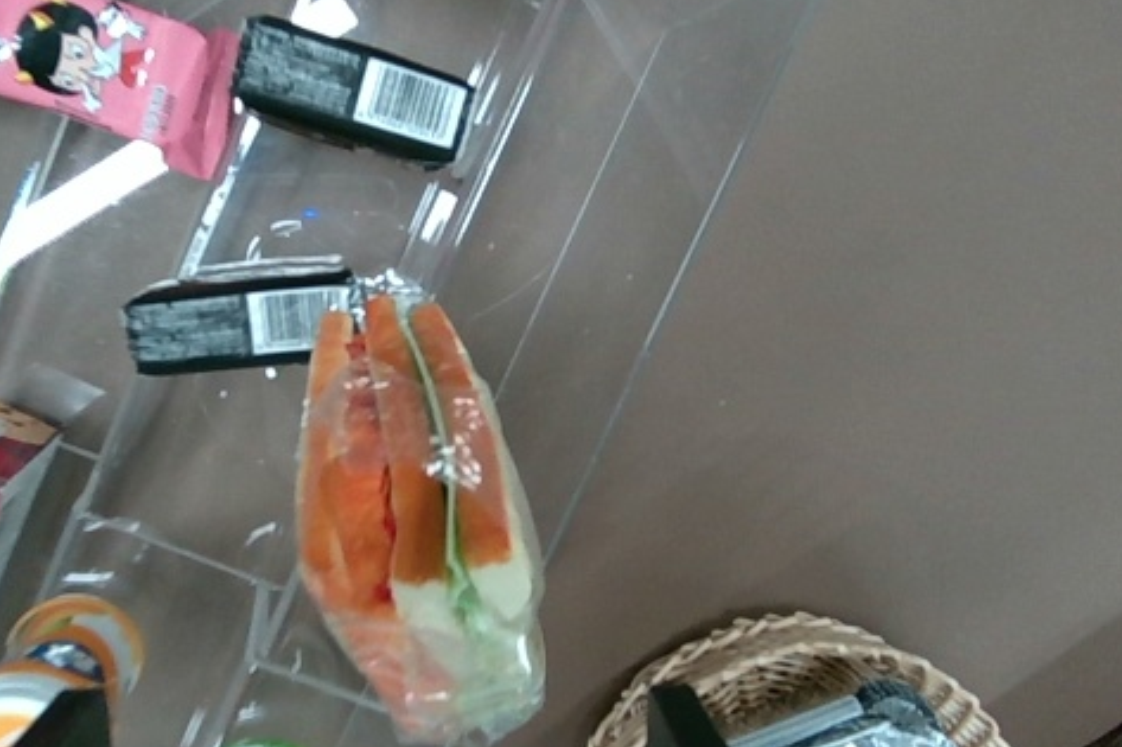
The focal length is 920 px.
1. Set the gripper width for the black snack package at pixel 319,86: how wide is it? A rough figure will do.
Approximately 30 mm.
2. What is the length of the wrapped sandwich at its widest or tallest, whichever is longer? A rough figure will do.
Approximately 132 mm.
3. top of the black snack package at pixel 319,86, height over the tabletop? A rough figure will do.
Approximately 144 mm.
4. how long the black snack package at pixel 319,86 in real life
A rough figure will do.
Approximately 72 mm.
